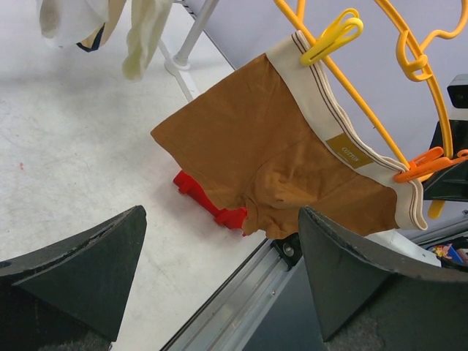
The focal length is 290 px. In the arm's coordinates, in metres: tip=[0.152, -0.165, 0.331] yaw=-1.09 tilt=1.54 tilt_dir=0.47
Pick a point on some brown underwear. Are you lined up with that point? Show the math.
Brown underwear: pixel (270, 156)
Going straight down, the gripper lands at: (87, 317)
Error right in the image ≈ 0.109 m
Error up in the image ≈ 0.150 m
Image right, in the arm's axes = (cos(yaw), sin(yaw)) = (cos(-1.09), sin(-1.09)) = (0.462, -0.887)
Image up, in the arm's axes = (-sin(yaw), cos(yaw)) = (0.887, 0.462)
Move = error right * image right + error up * image up = 0.109 * (0.462, -0.887) + 0.150 * (0.887, 0.462) = (0.183, -0.027) m
Goal = tip + move = (0.152, -0.165) + (0.183, -0.027) = (0.335, -0.192) m
Distance to move = sqrt(0.183^2 + (-0.027)^2) = 0.185 m
Lined up (within 0.02 m)? 0.185 >= 0.02, so no
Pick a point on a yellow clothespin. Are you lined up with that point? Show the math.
Yellow clothespin: pixel (330, 37)
Going straight down, the gripper lands at: (87, 317)
Error right in the image ≈ 0.061 m
Error up in the image ≈ 0.161 m
Image right, in the arm's axes = (cos(yaw), sin(yaw)) = (cos(-1.09), sin(-1.09)) = (0.462, -0.887)
Image up, in the arm's axes = (-sin(yaw), cos(yaw)) = (0.887, 0.462)
Move = error right * image right + error up * image up = 0.061 * (0.462, -0.887) + 0.161 * (0.887, 0.462) = (0.171, 0.020) m
Goal = tip + move = (0.152, -0.165) + (0.171, 0.020) = (0.323, -0.145) m
Distance to move = sqrt(0.171^2 + 0.020^2) = 0.172 m
Lined up (within 0.02 m)? 0.172 >= 0.02, so no
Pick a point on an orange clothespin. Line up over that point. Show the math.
Orange clothespin: pixel (428, 163)
Going straight down, the gripper lands at: (87, 317)
Error right in the image ≈ 0.246 m
Error up in the image ≈ 0.134 m
Image right, in the arm's axes = (cos(yaw), sin(yaw)) = (cos(-1.09), sin(-1.09)) = (0.462, -0.887)
Image up, in the arm's axes = (-sin(yaw), cos(yaw)) = (0.887, 0.462)
Move = error right * image right + error up * image up = 0.246 * (0.462, -0.887) + 0.134 * (0.887, 0.462) = (0.233, -0.156) m
Goal = tip + move = (0.152, -0.165) + (0.233, -0.156) = (0.385, -0.321) m
Distance to move = sqrt(0.233^2 + (-0.156)^2) = 0.280 m
Already lined up (within 0.02 m)? 0.280 >= 0.02, so no
